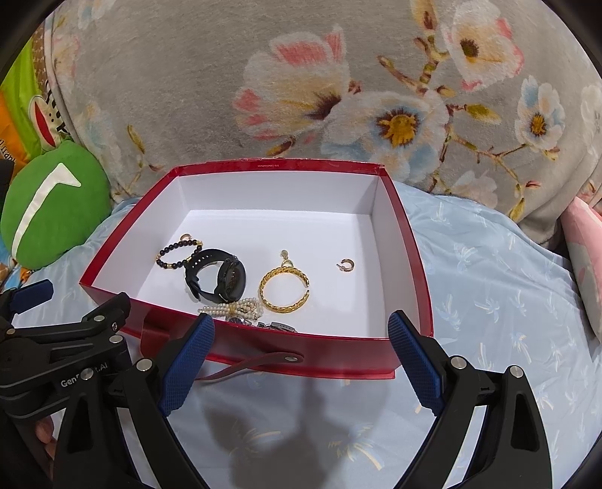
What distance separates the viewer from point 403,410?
16.6 centimetres

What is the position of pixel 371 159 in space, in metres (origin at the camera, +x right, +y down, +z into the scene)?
(0.118, -0.159, 0.365)

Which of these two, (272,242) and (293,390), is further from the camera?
(272,242)

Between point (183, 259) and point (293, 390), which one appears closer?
point (293, 390)

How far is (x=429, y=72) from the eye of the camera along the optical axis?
0.736 ft

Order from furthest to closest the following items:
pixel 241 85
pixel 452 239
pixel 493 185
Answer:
pixel 493 185 → pixel 452 239 → pixel 241 85

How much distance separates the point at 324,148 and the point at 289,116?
80 mm

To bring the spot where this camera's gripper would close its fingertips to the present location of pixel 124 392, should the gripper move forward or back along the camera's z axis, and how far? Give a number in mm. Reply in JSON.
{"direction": "back", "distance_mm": 83}

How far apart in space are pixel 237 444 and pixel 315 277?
0.203 metres

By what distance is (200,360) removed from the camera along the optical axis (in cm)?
8.2

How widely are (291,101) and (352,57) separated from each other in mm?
115

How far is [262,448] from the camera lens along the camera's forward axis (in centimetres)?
14.3

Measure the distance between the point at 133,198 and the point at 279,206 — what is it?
37.9cm

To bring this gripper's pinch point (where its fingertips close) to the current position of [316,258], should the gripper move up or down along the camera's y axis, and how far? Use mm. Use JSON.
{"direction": "up", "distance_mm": 28}

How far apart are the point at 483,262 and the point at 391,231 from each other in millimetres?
197

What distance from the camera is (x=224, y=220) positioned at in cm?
35.7

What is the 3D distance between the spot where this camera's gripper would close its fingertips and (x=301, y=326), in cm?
11.2

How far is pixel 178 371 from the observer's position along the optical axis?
65 millimetres

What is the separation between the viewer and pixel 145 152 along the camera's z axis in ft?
1.168

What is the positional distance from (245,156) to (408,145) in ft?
0.919

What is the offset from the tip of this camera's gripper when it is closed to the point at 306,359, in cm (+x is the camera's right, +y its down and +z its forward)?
(0.2, 4.7, 4.0)

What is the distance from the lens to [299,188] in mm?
335

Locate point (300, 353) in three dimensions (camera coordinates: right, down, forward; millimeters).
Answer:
(-2, 73, 159)

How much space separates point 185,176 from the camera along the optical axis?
1.083 feet

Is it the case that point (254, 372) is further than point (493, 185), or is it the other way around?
point (493, 185)

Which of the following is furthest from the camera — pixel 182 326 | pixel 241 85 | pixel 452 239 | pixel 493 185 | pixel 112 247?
pixel 493 185

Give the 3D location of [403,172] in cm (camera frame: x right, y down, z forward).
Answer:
(18.4, -14.5, 37.9)
